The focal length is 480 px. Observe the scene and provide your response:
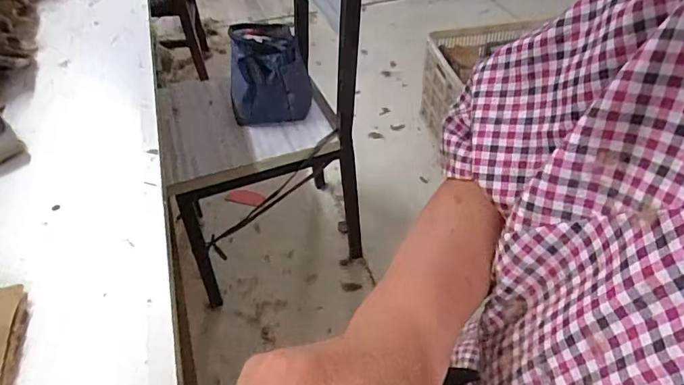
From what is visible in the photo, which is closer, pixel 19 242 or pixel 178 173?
pixel 19 242

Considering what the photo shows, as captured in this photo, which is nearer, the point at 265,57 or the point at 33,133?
the point at 33,133

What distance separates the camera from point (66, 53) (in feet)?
2.315

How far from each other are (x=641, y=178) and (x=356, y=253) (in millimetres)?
1059

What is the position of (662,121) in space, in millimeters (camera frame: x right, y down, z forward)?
(140, -31, 212)

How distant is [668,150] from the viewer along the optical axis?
8.27 inches

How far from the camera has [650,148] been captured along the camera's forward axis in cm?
21.7

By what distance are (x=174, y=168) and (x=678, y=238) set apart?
0.898 meters

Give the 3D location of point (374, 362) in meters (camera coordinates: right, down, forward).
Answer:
(0.014, 0.072, 0.205)

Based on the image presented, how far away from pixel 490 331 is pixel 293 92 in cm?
80.5

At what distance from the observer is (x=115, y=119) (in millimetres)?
586

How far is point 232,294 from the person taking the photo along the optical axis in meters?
1.229

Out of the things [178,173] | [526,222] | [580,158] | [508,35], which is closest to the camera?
[580,158]

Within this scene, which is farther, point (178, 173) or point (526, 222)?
point (178, 173)

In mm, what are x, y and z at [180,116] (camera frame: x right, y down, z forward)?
(-360, -169, 1077)

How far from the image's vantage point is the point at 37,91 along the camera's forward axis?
637mm

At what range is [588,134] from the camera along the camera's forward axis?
234 mm

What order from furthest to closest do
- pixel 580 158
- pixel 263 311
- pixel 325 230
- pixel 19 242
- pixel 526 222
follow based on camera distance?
pixel 325 230 → pixel 263 311 → pixel 19 242 → pixel 526 222 → pixel 580 158

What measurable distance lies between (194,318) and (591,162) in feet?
3.551

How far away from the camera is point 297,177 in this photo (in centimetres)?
108.6

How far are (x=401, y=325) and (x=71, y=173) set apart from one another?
430 millimetres

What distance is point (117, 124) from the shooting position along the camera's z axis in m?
0.575

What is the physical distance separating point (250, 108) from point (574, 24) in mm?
815
